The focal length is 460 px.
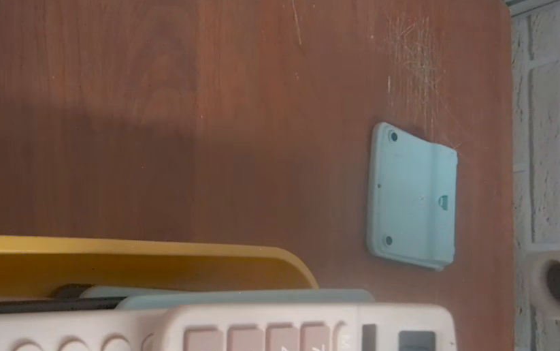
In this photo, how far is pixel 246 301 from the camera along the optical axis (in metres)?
0.164

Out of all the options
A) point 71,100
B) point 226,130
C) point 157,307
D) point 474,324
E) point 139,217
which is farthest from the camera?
point 474,324

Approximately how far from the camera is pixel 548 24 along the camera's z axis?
788 mm

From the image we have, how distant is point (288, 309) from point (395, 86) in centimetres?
37.3

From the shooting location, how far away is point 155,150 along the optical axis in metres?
0.278

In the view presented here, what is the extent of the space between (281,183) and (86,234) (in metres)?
0.162

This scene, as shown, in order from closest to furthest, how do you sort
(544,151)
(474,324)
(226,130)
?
(226,130) < (474,324) < (544,151)

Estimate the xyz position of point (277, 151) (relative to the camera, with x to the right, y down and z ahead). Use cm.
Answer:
(-0.5, -1.5, 35.9)

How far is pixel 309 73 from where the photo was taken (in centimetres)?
39.9

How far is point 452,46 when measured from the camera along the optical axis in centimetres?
61.2

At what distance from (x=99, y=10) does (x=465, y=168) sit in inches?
19.29

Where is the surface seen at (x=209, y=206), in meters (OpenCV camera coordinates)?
(-0.048, 0.021, 0.303)

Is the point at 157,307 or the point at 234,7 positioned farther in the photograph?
the point at 234,7

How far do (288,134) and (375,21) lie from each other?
0.590 feet

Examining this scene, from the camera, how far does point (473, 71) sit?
65.5cm

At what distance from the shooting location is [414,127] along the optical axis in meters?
0.525

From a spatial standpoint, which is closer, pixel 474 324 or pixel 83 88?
pixel 83 88

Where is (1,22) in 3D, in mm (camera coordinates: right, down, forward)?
(-138, -70, 220)

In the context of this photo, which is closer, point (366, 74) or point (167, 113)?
point (167, 113)

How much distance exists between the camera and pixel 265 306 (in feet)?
0.539

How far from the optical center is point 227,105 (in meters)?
0.327

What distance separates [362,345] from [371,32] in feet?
1.116

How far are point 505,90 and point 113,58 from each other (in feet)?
2.073
